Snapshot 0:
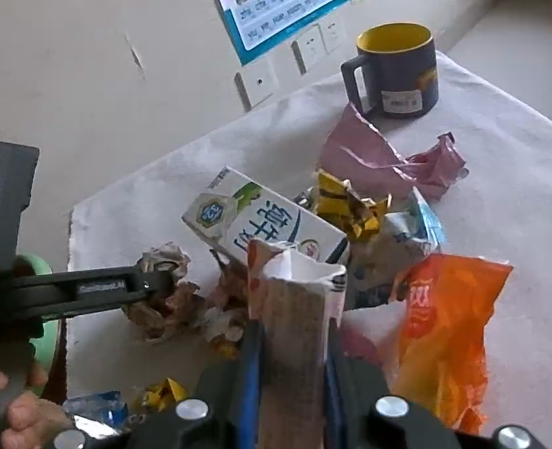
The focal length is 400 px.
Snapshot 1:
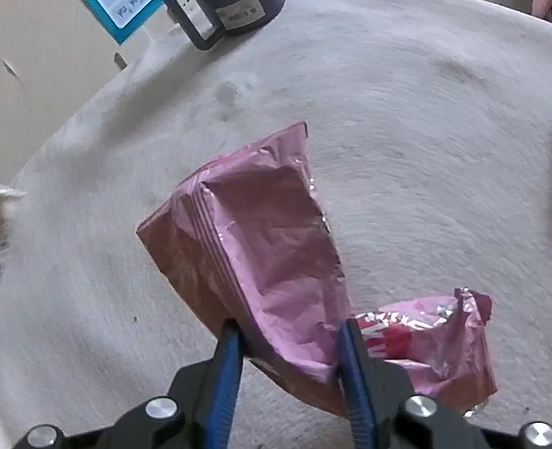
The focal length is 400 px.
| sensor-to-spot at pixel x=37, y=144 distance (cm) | 60.7 |
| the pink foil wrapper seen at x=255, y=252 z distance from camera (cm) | 12.3 |
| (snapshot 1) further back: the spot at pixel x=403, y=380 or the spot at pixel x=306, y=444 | spot at pixel x=306, y=444 |
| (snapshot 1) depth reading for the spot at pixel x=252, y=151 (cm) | 12.8 |
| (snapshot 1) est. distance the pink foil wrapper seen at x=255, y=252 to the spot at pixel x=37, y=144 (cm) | 65.3 |
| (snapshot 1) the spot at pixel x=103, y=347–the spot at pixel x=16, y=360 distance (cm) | 10.5 |
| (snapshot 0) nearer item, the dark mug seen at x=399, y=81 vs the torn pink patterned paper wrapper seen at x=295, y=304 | torn pink patterned paper wrapper |
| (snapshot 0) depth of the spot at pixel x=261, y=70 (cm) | 81.0 |
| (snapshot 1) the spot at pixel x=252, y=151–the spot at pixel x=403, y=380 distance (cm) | 8.2 |
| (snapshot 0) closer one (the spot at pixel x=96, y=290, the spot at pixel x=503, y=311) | spot at pixel x=96, y=290 |
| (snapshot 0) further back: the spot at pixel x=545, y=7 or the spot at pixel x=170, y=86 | spot at pixel x=545, y=7 |
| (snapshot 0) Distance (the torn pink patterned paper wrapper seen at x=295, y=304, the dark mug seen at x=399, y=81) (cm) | 34.3 |
